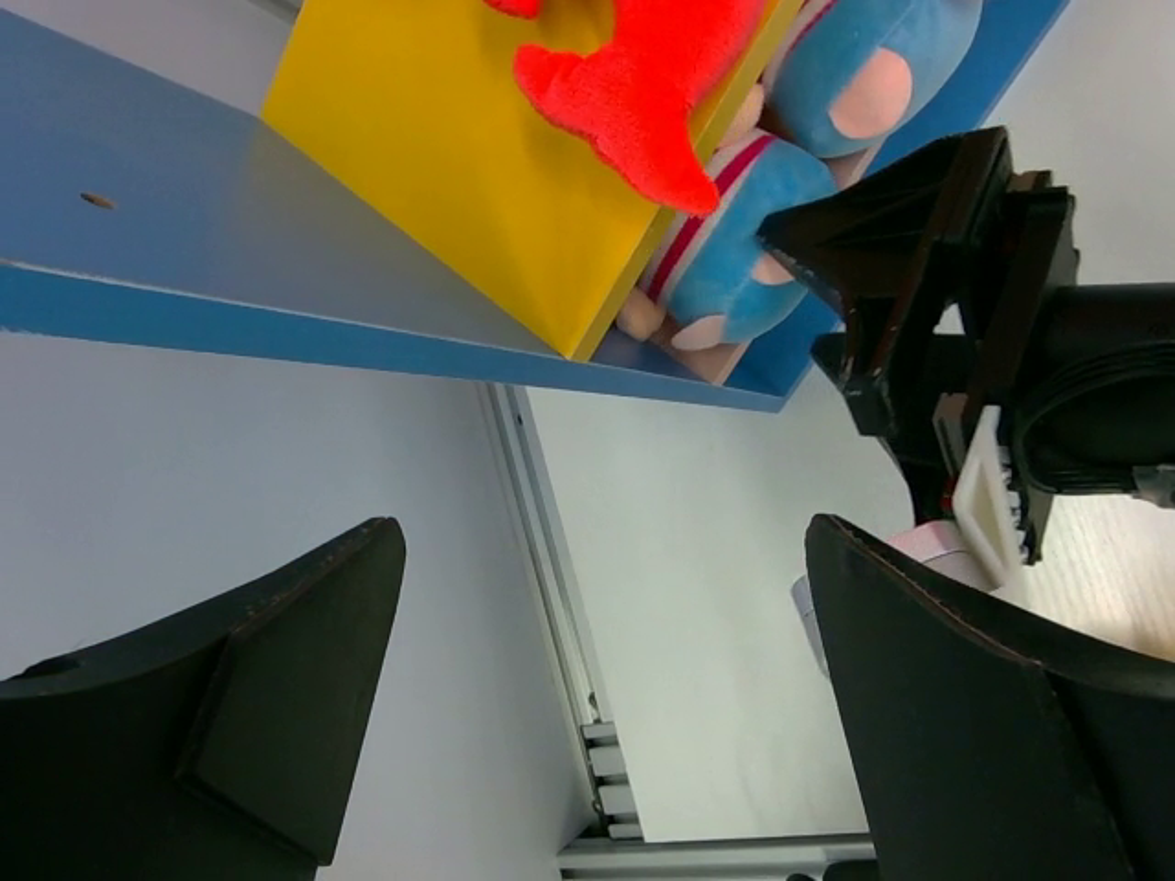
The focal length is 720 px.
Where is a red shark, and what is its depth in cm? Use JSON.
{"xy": [626, 96], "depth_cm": 18.3}
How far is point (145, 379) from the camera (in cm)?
41.0
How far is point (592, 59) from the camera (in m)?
0.186
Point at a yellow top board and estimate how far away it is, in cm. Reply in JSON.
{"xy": [397, 92], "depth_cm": 27.5}
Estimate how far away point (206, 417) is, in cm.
43.4
